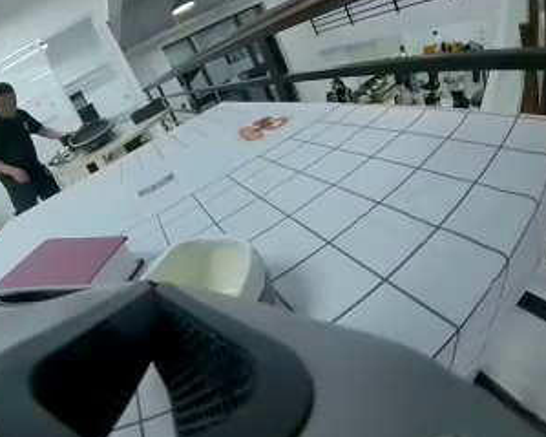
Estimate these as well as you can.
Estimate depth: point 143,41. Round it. ~4.14 meters
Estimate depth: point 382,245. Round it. ~0.25 meters
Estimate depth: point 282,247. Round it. ~0.29 meters
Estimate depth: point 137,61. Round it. ~4.35 meters
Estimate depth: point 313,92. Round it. ~5.81 meters
